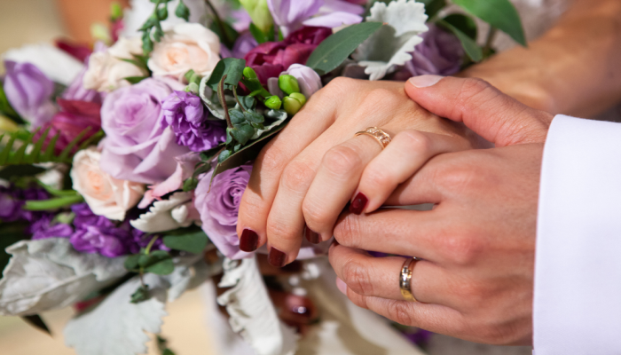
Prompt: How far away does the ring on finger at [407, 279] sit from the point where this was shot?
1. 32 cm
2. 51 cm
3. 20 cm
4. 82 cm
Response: 3

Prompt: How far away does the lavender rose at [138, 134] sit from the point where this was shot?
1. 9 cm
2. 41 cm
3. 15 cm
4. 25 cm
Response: 4

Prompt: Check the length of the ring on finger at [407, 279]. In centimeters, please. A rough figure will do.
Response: 2 cm

